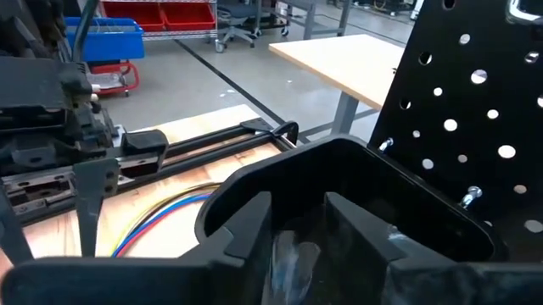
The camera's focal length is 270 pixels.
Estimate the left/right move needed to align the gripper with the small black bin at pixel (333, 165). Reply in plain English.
About 2.7cm to the right, I think.
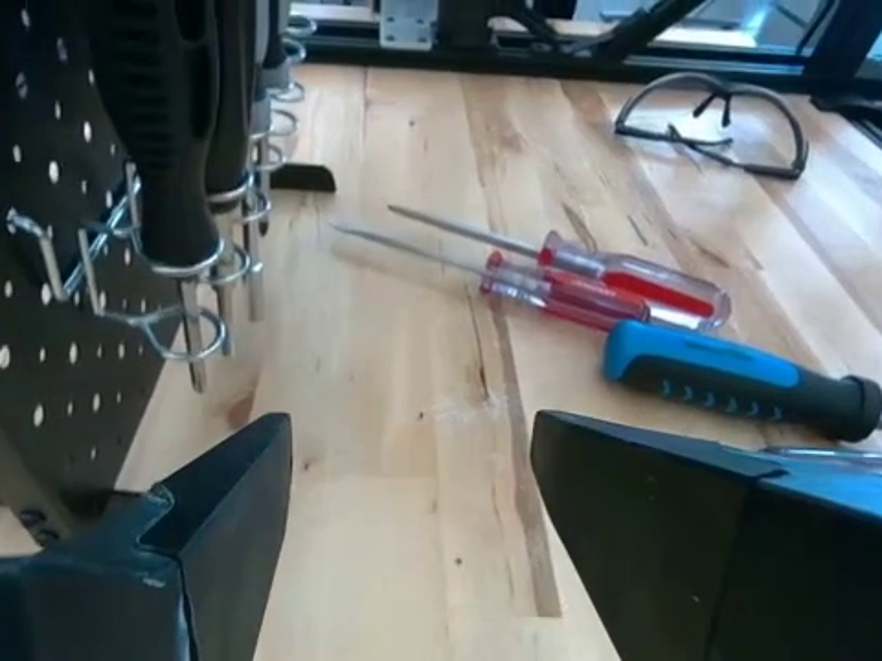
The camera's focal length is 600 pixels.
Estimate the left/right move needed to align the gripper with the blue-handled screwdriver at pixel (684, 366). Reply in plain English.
About 14.0cm to the right, I think.
